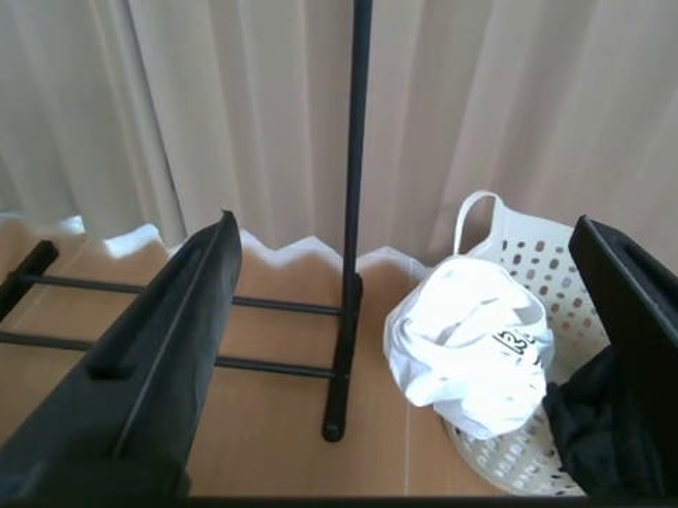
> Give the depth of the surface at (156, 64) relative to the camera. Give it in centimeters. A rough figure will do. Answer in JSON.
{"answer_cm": 90}
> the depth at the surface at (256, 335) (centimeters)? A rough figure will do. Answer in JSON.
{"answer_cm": 104}
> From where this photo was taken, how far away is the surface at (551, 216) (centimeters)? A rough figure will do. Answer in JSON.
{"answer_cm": 105}
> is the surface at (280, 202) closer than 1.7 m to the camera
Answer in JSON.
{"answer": true}
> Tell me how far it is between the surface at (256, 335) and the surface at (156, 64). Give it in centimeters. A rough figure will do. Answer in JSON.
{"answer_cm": 58}
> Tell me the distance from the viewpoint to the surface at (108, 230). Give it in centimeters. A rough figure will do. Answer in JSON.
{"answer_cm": 121}
